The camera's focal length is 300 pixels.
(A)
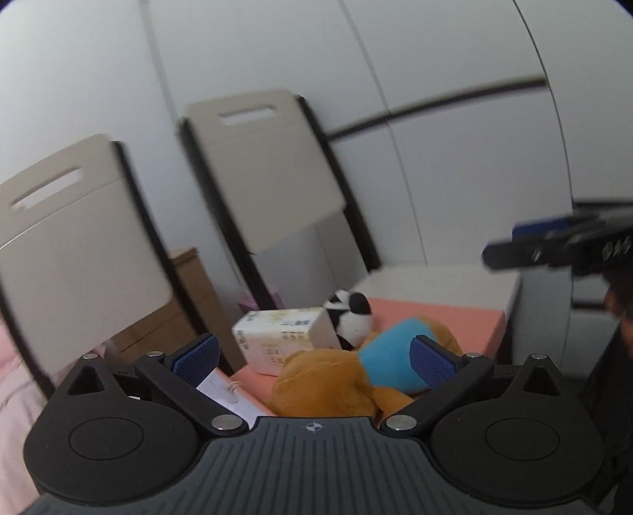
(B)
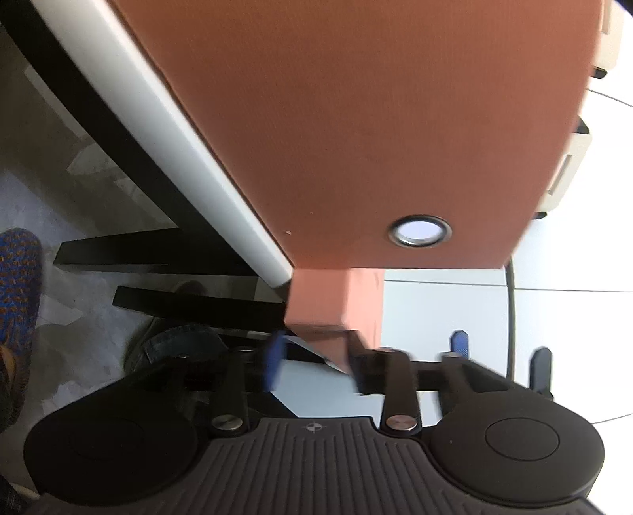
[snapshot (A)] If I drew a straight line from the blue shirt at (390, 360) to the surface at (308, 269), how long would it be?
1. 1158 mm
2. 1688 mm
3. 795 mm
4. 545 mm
3
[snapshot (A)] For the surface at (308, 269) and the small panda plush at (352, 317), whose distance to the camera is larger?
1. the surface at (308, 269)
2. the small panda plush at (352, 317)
1
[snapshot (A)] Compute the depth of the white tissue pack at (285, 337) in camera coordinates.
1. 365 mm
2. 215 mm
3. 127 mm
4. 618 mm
1
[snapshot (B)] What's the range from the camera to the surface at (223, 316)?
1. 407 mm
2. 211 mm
1
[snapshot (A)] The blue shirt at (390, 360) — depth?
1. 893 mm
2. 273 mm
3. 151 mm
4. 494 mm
2
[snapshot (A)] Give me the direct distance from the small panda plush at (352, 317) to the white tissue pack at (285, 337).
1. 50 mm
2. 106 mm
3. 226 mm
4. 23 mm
2
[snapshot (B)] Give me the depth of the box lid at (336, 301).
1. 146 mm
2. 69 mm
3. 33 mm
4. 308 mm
1
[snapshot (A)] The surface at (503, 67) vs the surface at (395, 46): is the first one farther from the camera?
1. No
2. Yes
1
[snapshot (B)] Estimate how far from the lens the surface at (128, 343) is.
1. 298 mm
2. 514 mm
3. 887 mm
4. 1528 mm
2
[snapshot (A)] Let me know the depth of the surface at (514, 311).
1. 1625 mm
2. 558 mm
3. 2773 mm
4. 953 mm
2
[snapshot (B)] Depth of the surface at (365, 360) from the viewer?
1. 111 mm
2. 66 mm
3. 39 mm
1
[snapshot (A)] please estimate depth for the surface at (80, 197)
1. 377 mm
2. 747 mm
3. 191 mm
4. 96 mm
1
